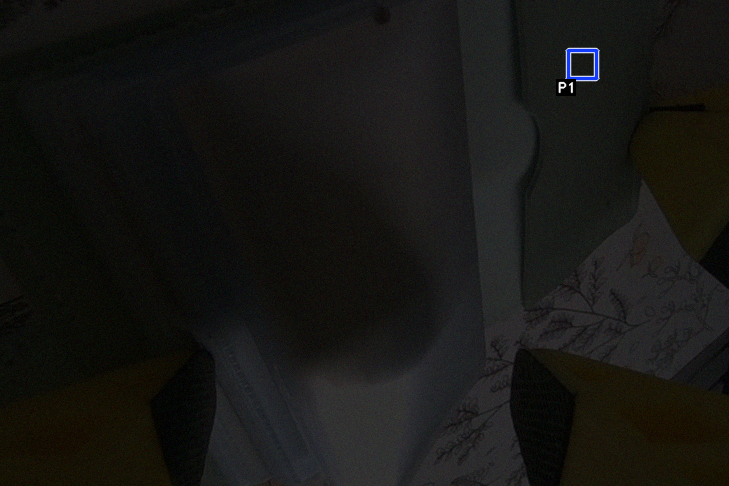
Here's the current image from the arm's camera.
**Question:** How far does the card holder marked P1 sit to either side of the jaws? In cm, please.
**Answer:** Right 5cm.

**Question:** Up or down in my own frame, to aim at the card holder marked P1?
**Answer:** Up.

